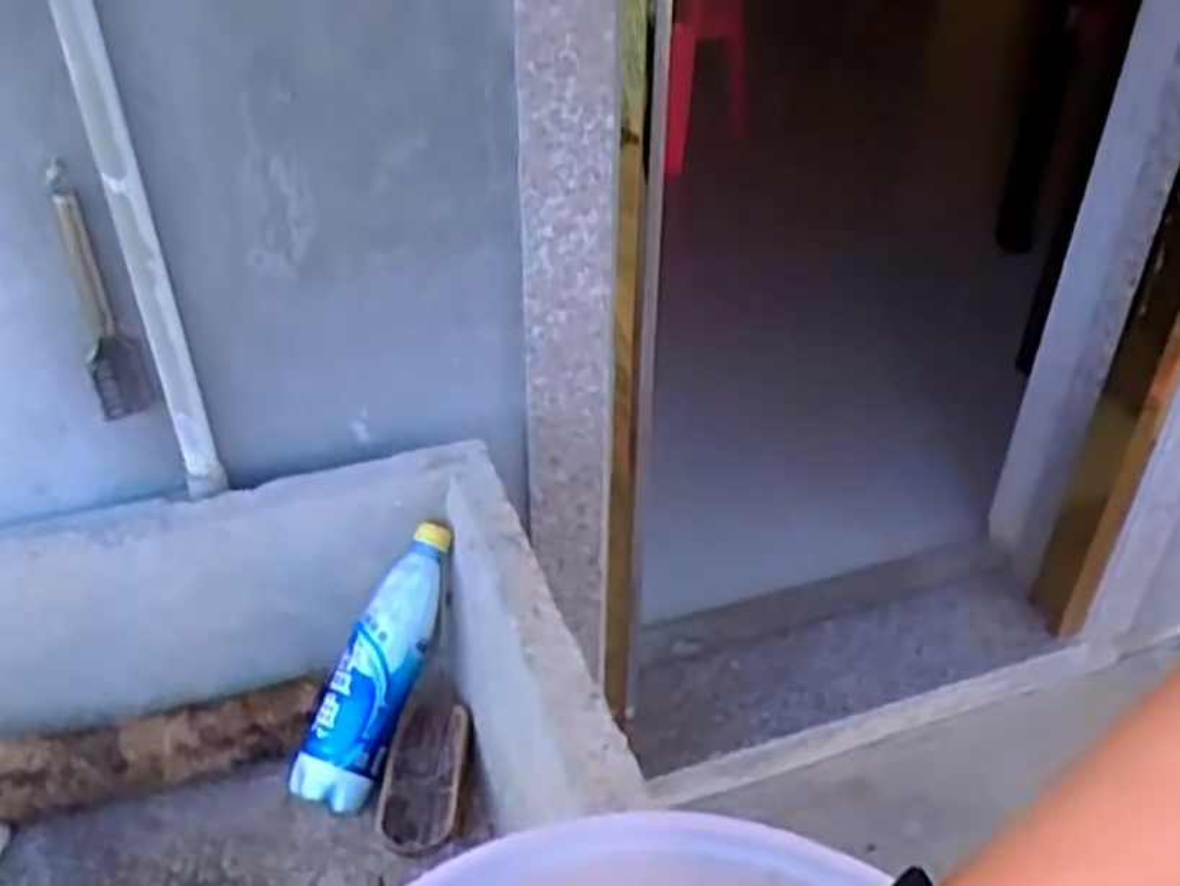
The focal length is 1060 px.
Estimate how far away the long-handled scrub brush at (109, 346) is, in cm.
77.2
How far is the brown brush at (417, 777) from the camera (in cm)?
81.4
